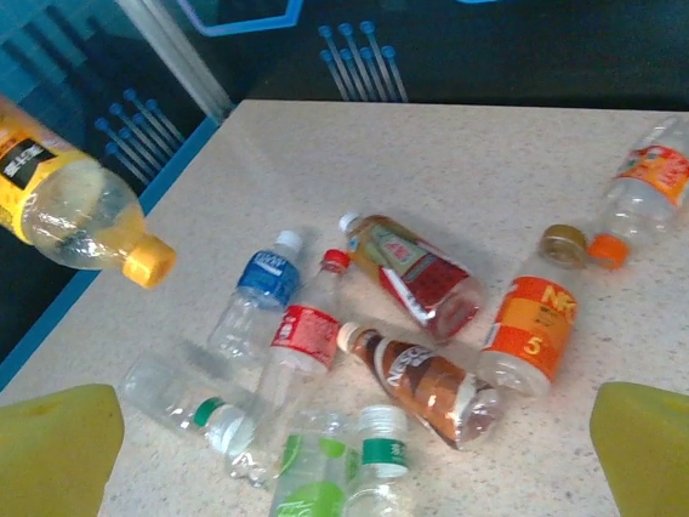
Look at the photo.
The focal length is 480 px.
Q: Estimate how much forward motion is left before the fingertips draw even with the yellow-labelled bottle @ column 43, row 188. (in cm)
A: 19.4 centimeters
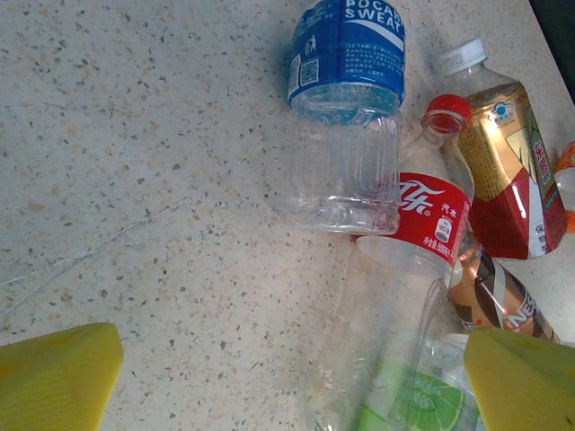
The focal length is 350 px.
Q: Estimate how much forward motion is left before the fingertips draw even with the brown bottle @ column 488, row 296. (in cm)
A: 14.3 centimeters
